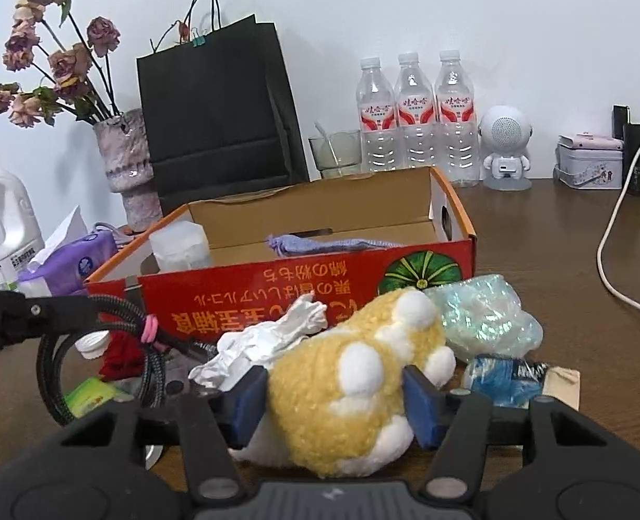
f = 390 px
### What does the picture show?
A robot gripper is in front of a cluttered table with a plush toy, an open cardboard box, water bottles and other household items.

### how far apart the spot at pixel (197, 107) and the spot at pixel (41, 306)
[meters] Number only.
0.514

### Find the depth of the orange box near (281, 295). [meters] Number only.
0.283

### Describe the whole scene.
A dark brown table against a white wall holds an open red and orange box, a yellow and white plush toy, crumpled tissue and assorted packaging. Behind them are a vase of flowers, a black paper bag, three water bottles and a small white device. Black gripper jaws with blue pads reach in from the bottom edge.

### Calculate the distance from the plush toy near (354, 381) to the orange box near (281, 295). [meters] Number only.
0.168

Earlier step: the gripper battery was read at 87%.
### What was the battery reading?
87%.

### Which has the lower depth value, the spot at pixel (386, 318) or the plush toy near (354, 381)?
plush toy near (354, 381)

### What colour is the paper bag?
The paper bag is black.

